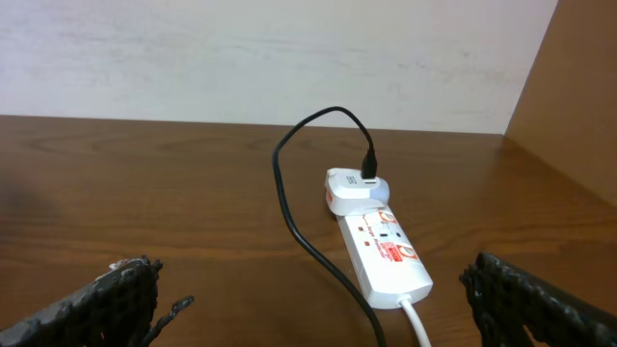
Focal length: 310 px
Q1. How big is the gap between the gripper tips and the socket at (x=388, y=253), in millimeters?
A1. 233 millimeters

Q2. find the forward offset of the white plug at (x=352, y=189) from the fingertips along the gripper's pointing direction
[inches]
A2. 9.4 inches

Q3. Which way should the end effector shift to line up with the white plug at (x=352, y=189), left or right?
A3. right

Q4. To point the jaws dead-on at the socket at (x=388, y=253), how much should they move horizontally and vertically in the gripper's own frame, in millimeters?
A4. right: 80 millimeters / down: 130 millimeters

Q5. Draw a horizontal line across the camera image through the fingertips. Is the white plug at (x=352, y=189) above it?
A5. yes

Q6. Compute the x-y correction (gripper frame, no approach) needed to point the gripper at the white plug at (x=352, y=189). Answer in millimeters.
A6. right: 50 millimeters / down: 91 millimeters

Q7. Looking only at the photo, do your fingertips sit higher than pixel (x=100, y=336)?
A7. yes

